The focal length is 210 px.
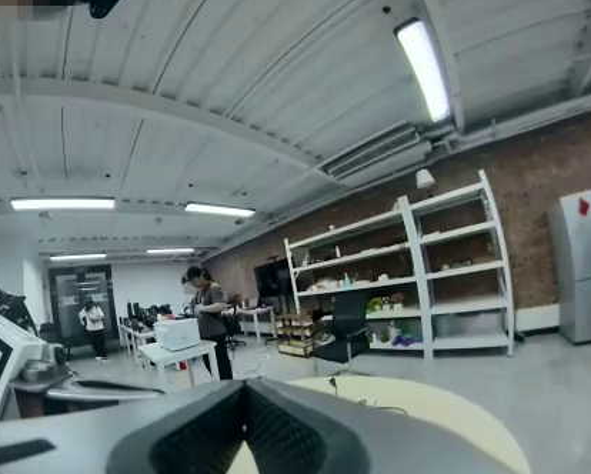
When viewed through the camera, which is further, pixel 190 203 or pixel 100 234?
pixel 100 234

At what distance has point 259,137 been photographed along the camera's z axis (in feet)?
7.316

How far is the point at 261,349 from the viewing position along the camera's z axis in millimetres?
3640

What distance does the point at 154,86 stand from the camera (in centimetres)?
133.3

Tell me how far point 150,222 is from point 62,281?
3233 mm

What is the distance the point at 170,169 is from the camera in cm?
240.8

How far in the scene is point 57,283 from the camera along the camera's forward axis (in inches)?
128.10

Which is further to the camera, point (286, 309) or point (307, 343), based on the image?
point (286, 309)

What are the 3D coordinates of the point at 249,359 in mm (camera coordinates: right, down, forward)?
(-716, 2033, 3167)

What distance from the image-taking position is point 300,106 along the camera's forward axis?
2080 millimetres

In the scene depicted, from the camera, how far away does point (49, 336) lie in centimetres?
215.1

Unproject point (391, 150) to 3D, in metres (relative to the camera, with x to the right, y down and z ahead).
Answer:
(1.225, -1.091, 2.678)

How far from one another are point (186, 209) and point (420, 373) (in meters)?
3.502

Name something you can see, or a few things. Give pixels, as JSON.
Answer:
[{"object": "table", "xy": [438, 406]}]

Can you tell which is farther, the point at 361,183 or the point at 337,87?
the point at 361,183

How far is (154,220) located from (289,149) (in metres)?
2.858

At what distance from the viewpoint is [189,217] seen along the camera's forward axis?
388.7cm

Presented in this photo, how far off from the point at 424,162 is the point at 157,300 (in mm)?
6052
